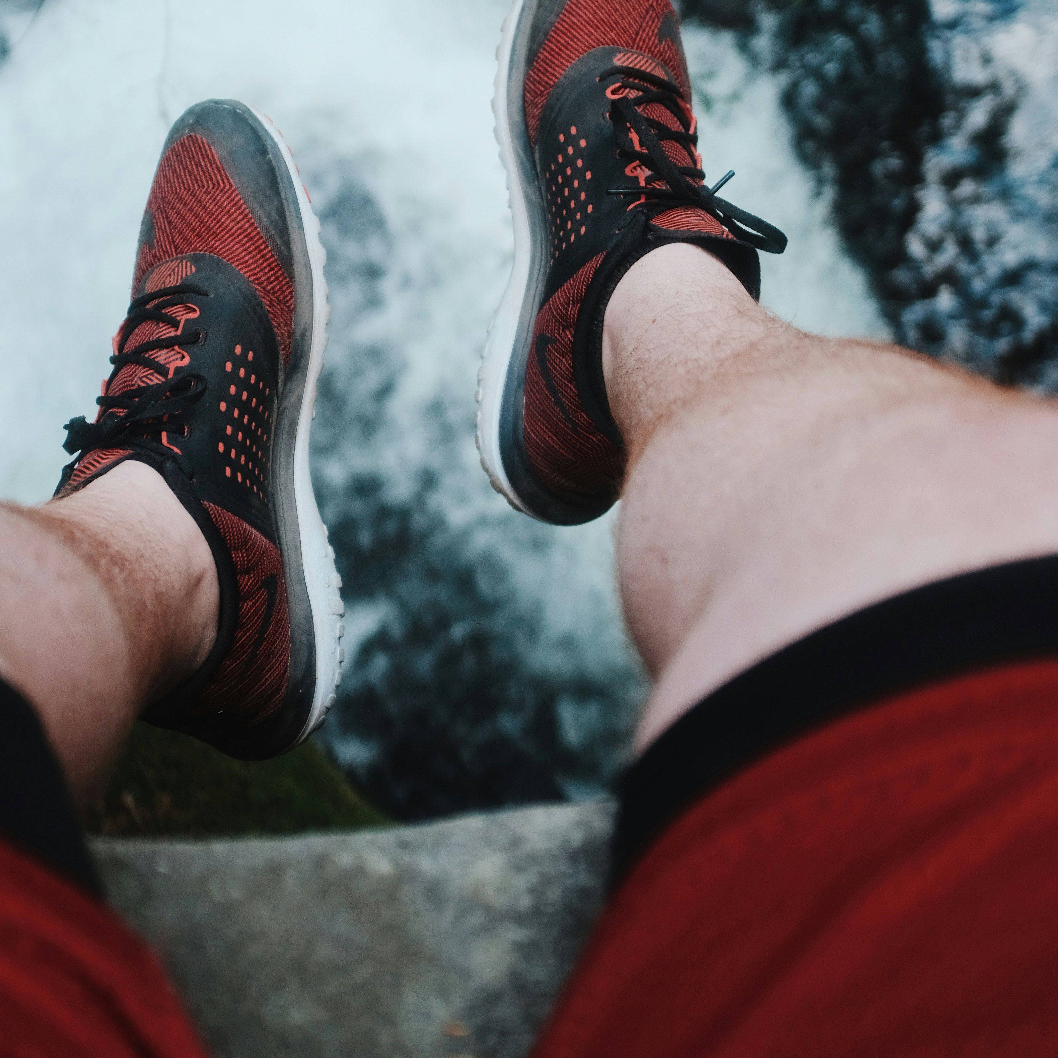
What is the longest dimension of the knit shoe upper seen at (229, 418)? 255 mm.
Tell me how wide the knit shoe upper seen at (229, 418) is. 97 mm.
